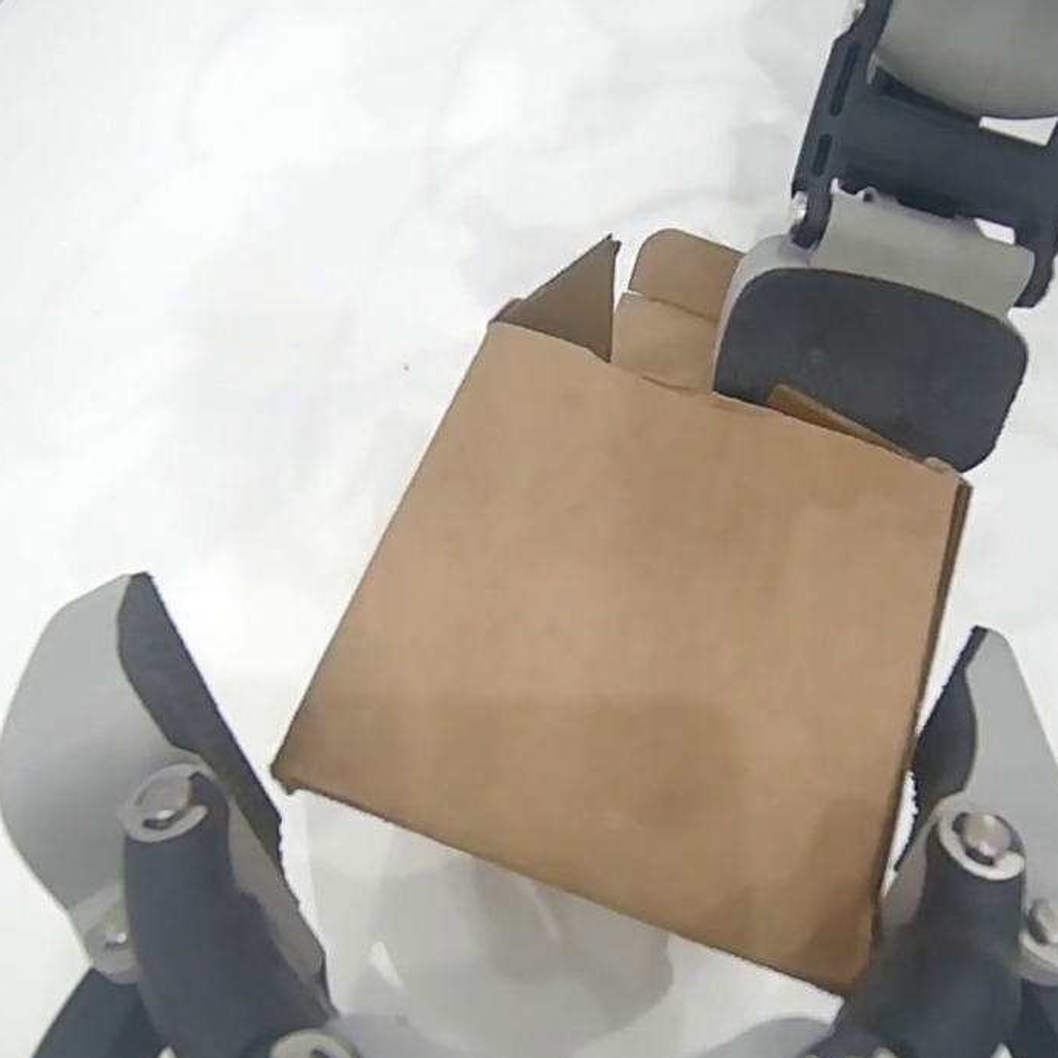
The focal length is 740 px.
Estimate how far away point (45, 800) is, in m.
0.080
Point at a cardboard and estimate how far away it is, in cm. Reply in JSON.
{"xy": [629, 656], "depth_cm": 9.8}
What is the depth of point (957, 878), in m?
0.078
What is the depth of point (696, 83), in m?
0.273
